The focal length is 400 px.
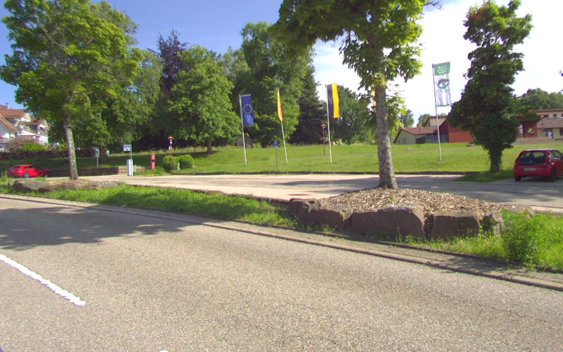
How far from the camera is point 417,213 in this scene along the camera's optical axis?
6.17 meters

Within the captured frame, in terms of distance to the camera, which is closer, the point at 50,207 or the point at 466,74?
the point at 50,207

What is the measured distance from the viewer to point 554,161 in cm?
1696

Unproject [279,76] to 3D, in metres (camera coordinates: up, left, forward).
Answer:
(16.80, 0.25, 68.08)

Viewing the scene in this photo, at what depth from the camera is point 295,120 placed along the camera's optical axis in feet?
253

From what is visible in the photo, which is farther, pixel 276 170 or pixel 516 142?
pixel 276 170

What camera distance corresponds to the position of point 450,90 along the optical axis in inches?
1093

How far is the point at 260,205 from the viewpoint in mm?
10474

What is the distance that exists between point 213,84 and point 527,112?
3603 centimetres

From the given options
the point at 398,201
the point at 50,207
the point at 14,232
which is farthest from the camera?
the point at 50,207

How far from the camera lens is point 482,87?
19344mm

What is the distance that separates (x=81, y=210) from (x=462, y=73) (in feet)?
67.0

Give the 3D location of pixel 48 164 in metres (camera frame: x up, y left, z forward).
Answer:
(1.55, 29.83, 53.02)

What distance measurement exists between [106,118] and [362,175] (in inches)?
1244

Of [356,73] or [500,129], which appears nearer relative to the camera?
[356,73]

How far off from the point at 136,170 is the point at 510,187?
41.2 m

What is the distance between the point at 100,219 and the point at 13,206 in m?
5.72

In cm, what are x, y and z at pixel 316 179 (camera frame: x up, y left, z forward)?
(-26, -233, 2593)

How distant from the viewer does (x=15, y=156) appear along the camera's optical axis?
6335 cm

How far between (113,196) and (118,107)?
117ft

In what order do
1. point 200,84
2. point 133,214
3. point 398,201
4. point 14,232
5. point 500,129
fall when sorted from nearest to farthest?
point 398,201 < point 14,232 < point 133,214 < point 500,129 < point 200,84

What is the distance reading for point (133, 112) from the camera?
45991 mm

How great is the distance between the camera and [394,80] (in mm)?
8801
